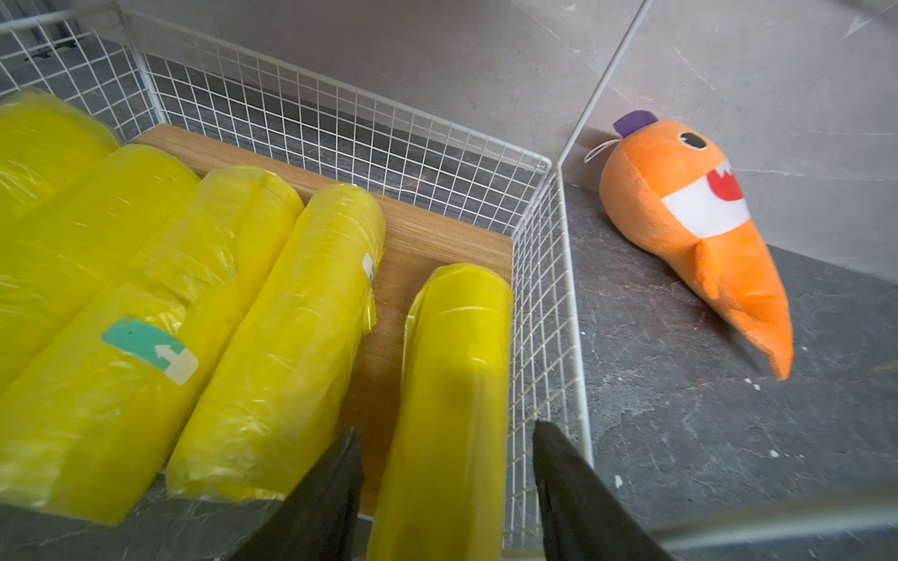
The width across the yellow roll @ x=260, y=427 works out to 1.8 inches.
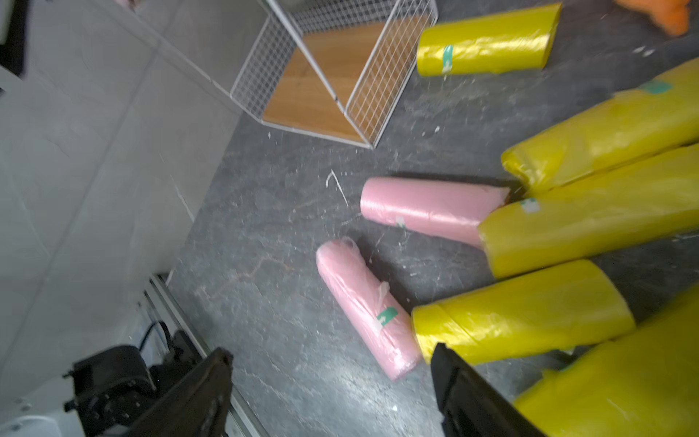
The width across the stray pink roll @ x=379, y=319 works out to 1.9 inches.
